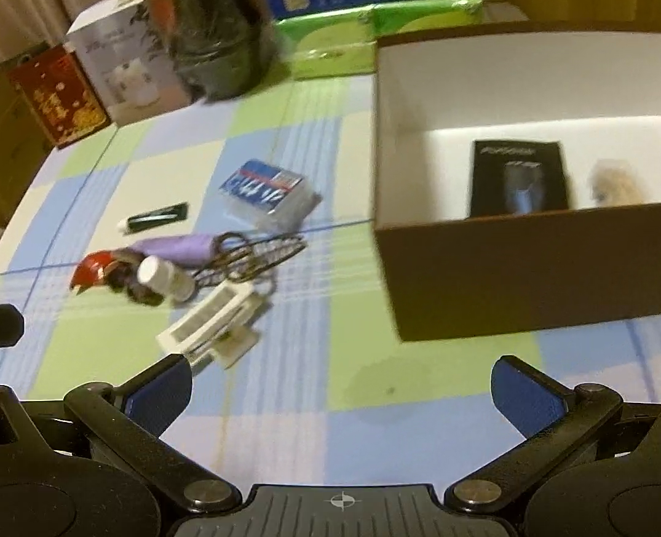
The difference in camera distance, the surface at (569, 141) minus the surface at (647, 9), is -20 cm.
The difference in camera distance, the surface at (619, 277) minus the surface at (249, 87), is -35 cm.
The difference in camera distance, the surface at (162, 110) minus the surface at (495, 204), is 29 cm.
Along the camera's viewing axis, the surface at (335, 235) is 40 cm out.
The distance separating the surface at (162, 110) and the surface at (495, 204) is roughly 50 cm.
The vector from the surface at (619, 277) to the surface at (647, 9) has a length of 71 cm.
